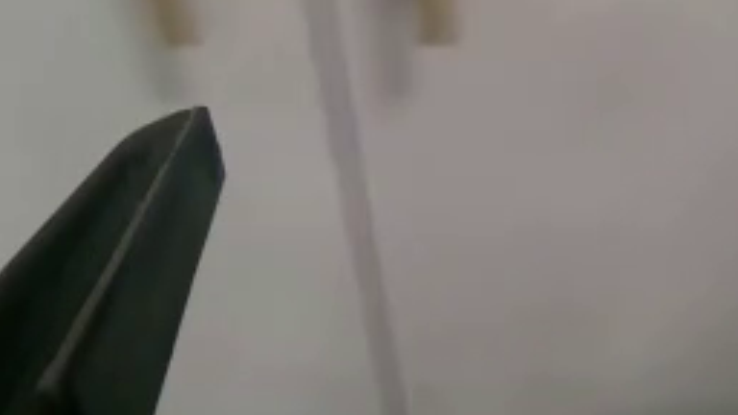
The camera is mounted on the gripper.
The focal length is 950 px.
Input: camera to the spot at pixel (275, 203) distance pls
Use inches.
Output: ~14.0 in
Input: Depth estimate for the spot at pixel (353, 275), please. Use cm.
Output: ~38.6 cm
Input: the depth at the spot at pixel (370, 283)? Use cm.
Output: ~38.9 cm
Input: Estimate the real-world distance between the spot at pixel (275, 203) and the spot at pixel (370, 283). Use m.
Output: ~0.058 m
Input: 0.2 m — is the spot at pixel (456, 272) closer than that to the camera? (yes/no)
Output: no
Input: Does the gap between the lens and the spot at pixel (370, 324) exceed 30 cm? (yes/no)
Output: yes
